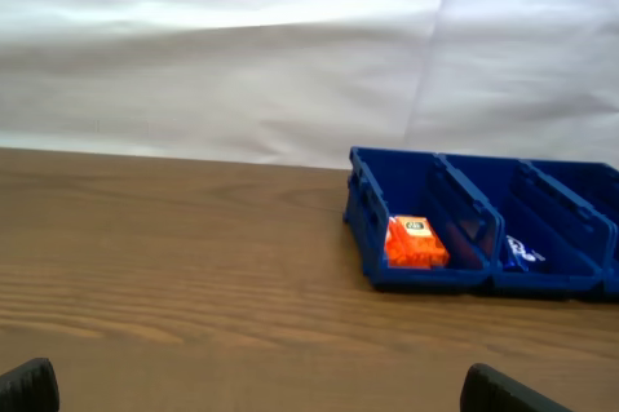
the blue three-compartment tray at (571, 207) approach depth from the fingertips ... 306 mm
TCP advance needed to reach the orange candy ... 271 mm
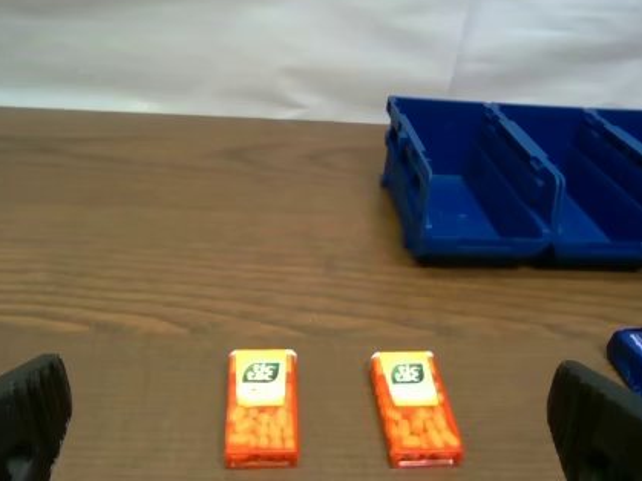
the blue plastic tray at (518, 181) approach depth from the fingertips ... 301 mm
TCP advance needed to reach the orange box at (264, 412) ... 110 mm
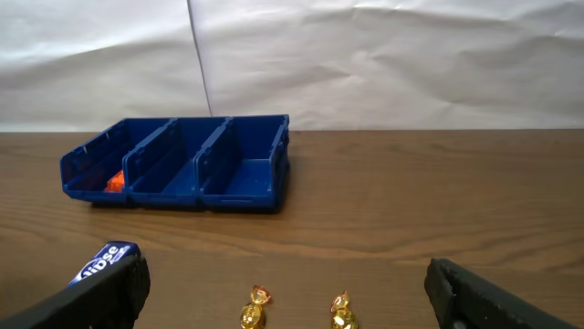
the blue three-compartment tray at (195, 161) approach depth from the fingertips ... 251 mm
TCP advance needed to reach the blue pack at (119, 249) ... 160 mm
